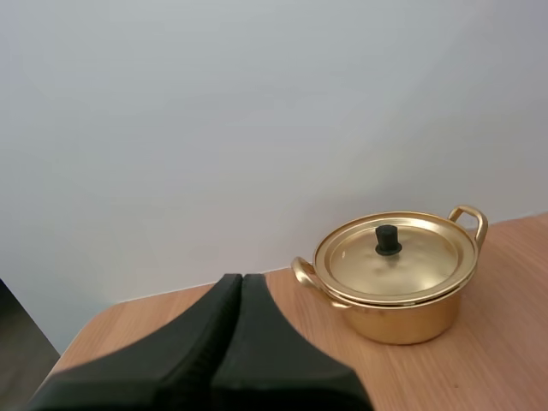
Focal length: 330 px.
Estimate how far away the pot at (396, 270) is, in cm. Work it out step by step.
Real span ≈ 16.1 cm
Edges: (306, 286), (475, 271)
Span in the image = √((475 - 306)² + (286 - 271)²) = 170 px
Distance from the camera = focal length × real span / span in the image = 330 × 16.1 / 170 = 31.3 cm
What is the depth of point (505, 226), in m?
0.47
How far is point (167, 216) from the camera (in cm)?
48.2
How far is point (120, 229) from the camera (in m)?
0.49
